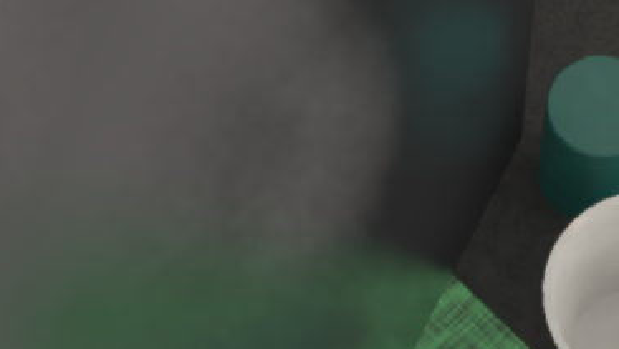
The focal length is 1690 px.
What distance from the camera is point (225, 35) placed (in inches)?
11.72

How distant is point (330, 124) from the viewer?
0.394m

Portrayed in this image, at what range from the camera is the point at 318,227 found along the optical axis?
0.428 metres

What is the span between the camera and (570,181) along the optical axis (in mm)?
659

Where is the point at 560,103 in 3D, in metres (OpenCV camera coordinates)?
(0.094, -0.027, 0.636)

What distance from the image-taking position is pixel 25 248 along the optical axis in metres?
0.254

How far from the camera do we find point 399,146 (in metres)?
0.480

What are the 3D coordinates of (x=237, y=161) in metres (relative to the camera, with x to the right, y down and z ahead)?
(-0.014, -0.003, 0.337)

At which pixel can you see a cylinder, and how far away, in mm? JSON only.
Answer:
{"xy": [595, 133], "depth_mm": 630}

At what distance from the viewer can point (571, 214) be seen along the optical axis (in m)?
0.691

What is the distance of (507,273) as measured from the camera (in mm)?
691
